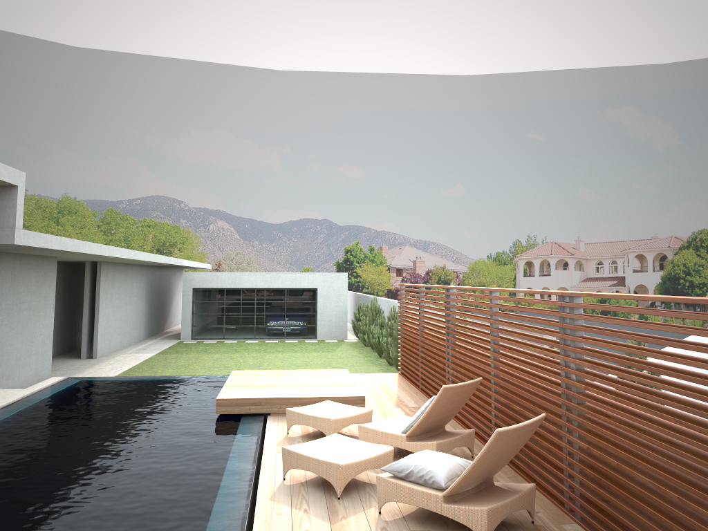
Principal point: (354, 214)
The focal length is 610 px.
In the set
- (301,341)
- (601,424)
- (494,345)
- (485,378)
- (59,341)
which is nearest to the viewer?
(601,424)

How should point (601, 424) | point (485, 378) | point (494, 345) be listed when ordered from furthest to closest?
point (485, 378) → point (494, 345) → point (601, 424)

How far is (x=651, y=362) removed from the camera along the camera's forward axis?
154 inches

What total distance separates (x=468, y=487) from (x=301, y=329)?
21.4 m

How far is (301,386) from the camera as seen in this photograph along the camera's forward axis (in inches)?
356

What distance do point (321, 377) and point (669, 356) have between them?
278 inches

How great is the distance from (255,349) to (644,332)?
24.6m

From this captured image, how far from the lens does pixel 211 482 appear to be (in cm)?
552

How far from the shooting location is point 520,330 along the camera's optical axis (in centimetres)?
943

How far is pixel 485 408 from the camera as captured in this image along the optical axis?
6.99 m

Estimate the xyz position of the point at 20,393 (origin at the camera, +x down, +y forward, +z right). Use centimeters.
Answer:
(286, 976, -533)

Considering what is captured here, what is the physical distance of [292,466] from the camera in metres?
5.52

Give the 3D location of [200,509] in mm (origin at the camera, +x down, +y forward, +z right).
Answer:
(2366, 4900, -1228)

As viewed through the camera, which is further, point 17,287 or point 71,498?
point 17,287

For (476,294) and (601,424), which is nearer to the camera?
(601,424)

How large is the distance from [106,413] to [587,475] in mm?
6370

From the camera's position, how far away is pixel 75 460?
6184 mm

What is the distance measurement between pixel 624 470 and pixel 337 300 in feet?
71.8

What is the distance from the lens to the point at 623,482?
13.1 ft

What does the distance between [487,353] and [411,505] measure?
2.88m

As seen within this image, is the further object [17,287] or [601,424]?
[17,287]

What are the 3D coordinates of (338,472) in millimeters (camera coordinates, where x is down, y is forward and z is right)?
(2164, 5119, -130)

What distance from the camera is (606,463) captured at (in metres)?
4.33
